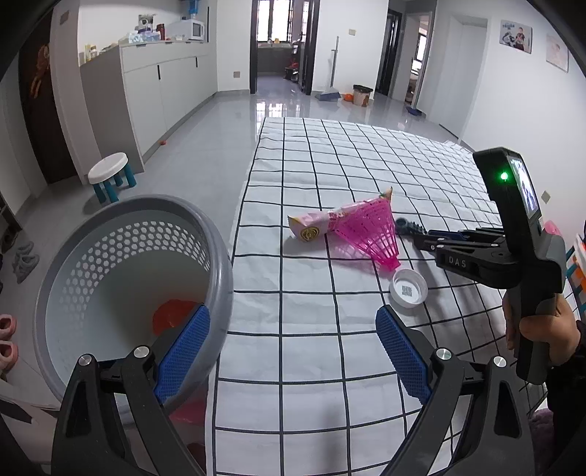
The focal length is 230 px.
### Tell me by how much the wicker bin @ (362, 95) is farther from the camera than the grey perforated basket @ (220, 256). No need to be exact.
Depth-wise, the wicker bin @ (362, 95) exceeds the grey perforated basket @ (220, 256) by 212 centimetres.

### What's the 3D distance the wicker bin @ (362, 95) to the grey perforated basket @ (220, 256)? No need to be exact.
The vector from the wicker bin @ (362, 95) to the grey perforated basket @ (220, 256) has a length of 300 centimetres.

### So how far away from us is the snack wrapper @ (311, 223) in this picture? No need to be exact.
The snack wrapper @ (311, 223) lies at roughly 21 centimetres from the camera.

